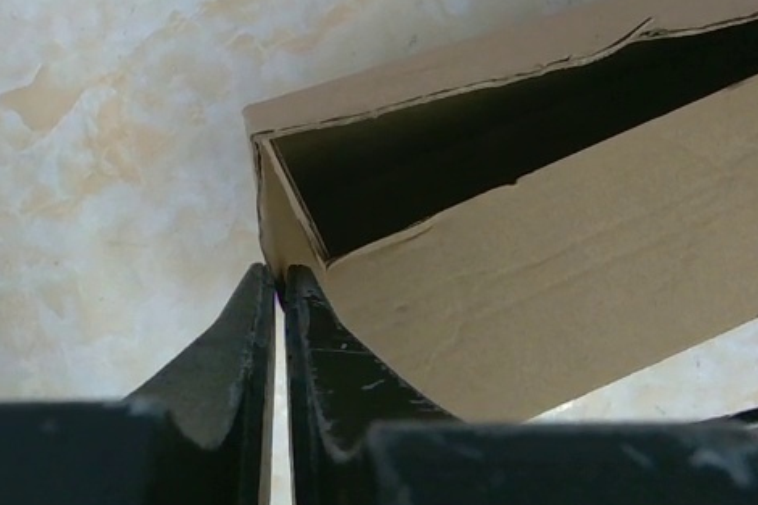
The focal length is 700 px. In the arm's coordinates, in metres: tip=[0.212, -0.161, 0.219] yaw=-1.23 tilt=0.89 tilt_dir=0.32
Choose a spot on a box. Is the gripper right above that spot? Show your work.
Box: pixel (636, 226)
Going straight down, the gripper lands at: (274, 240)
Error right in the image: about 0.092 m
Error up in the image: about 0.011 m
Image right, in the arm's axes = (cos(yaw), sin(yaw)) = (cos(-1.23), sin(-1.23)) = (0.334, -0.942)
Image up, in the arm's axes = (-sin(yaw), cos(yaw)) = (0.942, 0.334)
Move = error right * image right + error up * image up = 0.092 * (0.334, -0.942) + 0.011 * (0.942, 0.334) = (0.041, -0.083) m
Target = tip + move = (0.212, -0.161) + (0.041, -0.083) = (0.253, -0.244) m
Length of the move = sqrt(0.041^2 + (-0.083)^2) = 0.093 m
Lined up (within 0.02 m)? 0.093 >= 0.02, so no
